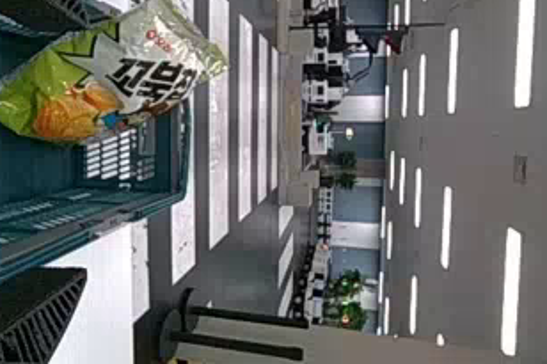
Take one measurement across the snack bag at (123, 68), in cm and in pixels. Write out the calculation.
True size ≈ 21.1 cm
Endpoints: (7, 127), (197, 32)
Apparent size = √((197 − 7)² + (127 − 32)²) = 212 px
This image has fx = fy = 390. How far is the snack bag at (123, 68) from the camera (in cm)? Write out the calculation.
Distance from the camera = focal length × true size ÷ apparent size = 390 × 21.1 ÷ 212 = 38.8 cm
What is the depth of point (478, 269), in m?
4.531
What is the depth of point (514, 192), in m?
3.650
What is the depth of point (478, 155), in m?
4.645
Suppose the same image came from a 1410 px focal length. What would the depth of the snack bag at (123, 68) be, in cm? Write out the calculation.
Distance from the camera = focal length × true size ÷ apparent size = 1410 × 21.1 ÷ 212 = 140.3 cm
